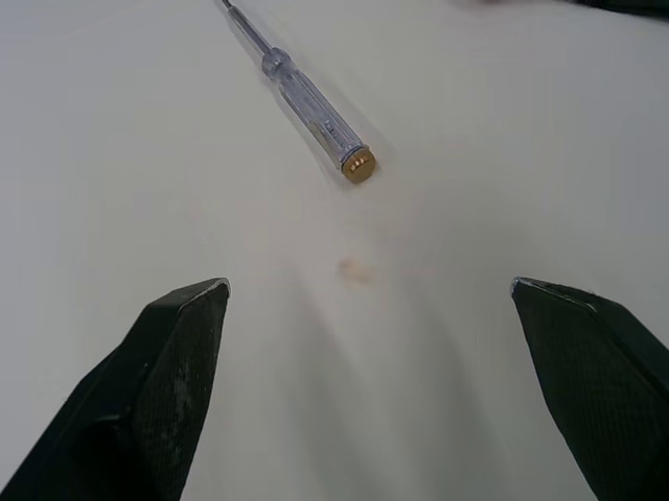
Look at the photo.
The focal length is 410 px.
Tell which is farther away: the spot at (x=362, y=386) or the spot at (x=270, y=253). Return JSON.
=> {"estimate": "spot at (x=270, y=253)"}
